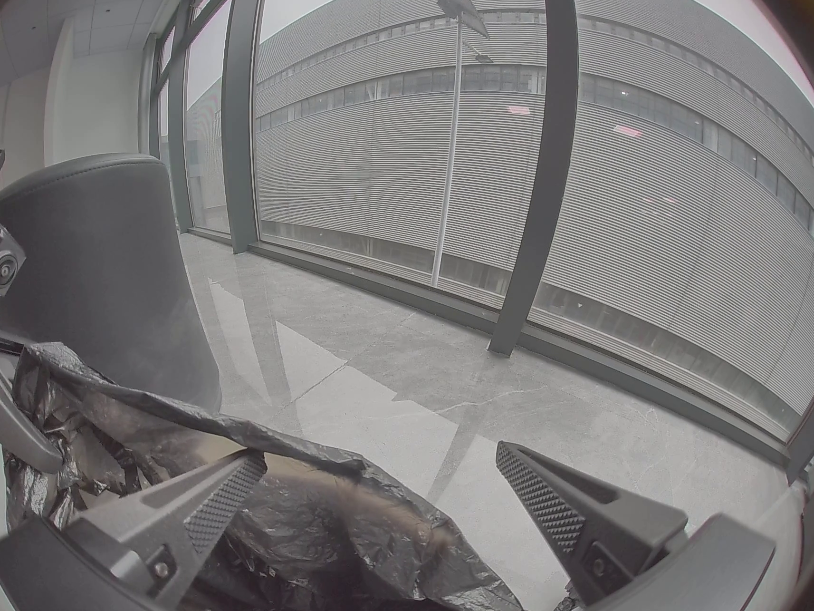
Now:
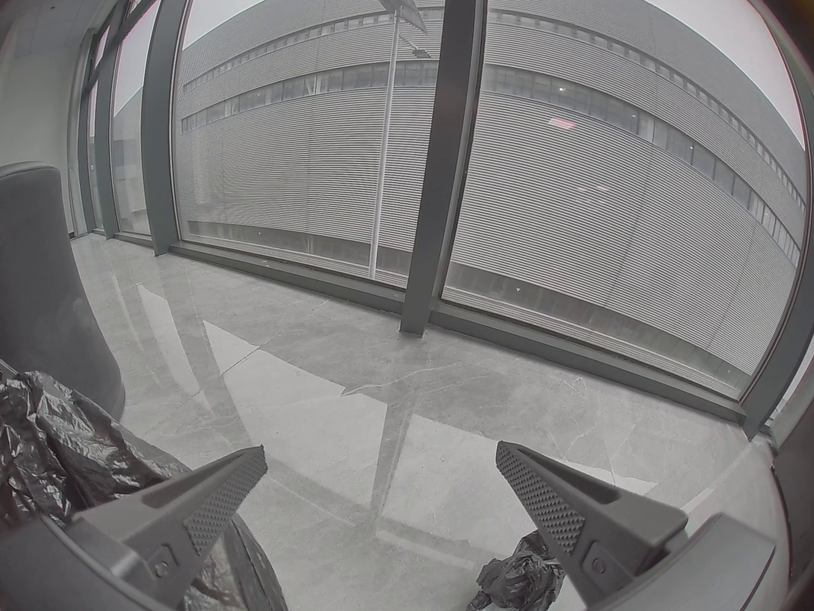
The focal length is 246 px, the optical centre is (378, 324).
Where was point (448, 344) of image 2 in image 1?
[535, 367]
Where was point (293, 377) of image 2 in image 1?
[393, 390]
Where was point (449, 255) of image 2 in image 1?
[541, 274]
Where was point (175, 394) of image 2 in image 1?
[275, 397]
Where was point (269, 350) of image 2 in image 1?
[365, 360]
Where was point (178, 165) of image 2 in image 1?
[259, 168]
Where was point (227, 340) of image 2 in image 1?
[322, 346]
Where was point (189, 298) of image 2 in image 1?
[276, 300]
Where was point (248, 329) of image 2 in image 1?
[341, 336]
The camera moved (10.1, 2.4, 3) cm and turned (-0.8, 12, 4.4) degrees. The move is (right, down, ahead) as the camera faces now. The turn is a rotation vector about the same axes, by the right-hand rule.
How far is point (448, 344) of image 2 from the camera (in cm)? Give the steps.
In image 1: (535, 367)
Lens distortion: too large to triangulate
Depth by eye ~ 58.2 cm
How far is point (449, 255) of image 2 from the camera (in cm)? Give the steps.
In image 1: (541, 274)
Lens distortion: too large to triangulate
Depth by eye ~ 61.0 cm
